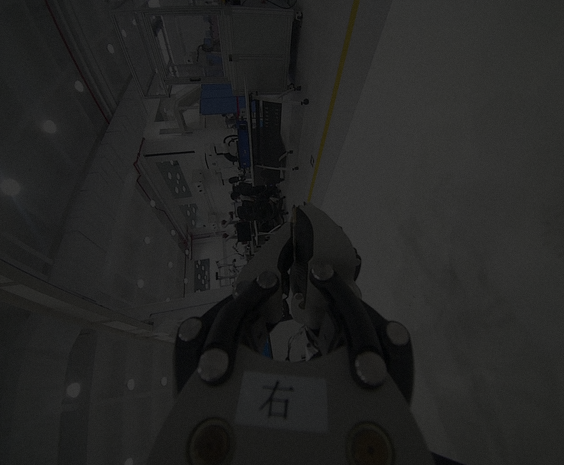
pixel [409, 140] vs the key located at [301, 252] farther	pixel [409, 140]
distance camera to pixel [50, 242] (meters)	2.77
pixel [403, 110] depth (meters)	0.30
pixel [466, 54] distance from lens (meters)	0.20
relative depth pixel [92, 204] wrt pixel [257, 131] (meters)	0.53
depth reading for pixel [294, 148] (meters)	3.06
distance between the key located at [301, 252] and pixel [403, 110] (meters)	0.31
